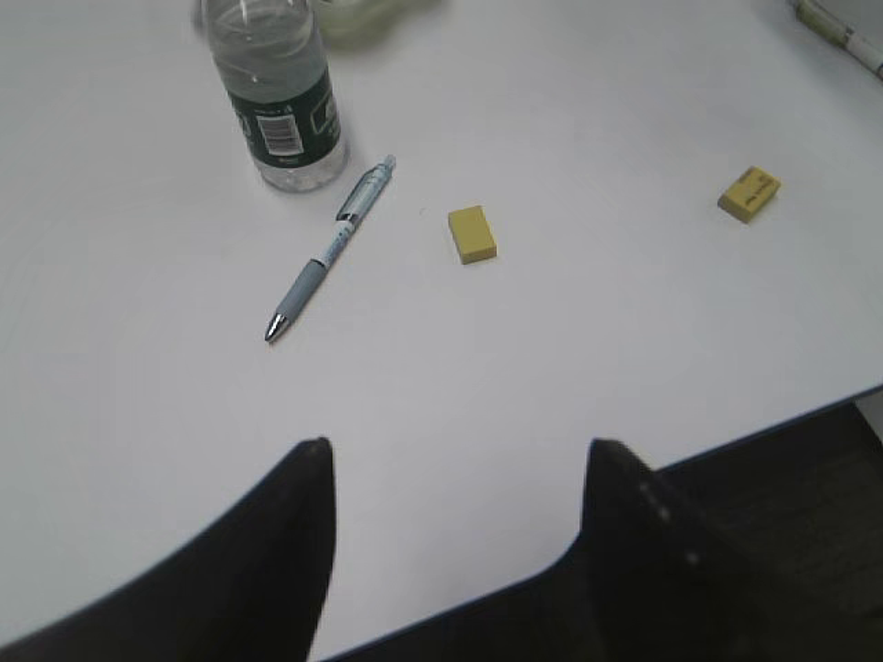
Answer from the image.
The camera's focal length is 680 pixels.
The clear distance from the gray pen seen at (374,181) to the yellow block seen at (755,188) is 201 millimetres.
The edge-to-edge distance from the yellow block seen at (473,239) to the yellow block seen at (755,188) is 141 millimetres.
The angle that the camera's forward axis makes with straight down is 28 deg.
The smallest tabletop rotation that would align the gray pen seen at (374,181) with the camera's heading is 26 deg.
